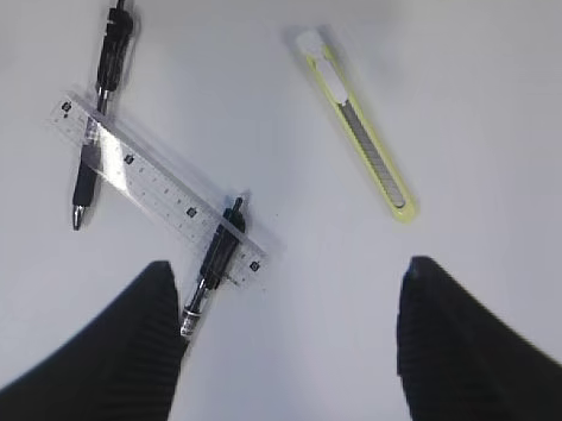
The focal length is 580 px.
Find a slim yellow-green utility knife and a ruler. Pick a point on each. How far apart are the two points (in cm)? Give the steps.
Slim yellow-green utility knife: pixel (317, 54), depth ≈ 34.1 cm
Ruler: pixel (130, 167), depth ≈ 35.3 cm
Gap across the image ≈ 13.1 cm
Depth gap = 35.3 − 34.1 = 1.2 cm
Straight-line distance = √(gap across the image² + depth gap²) = √(13.1² + 1.2²) = 13.2 cm
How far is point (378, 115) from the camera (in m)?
0.35
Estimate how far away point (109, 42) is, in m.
0.35
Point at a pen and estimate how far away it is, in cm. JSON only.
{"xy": [119, 26], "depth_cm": 35.3}
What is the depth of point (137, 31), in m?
0.36
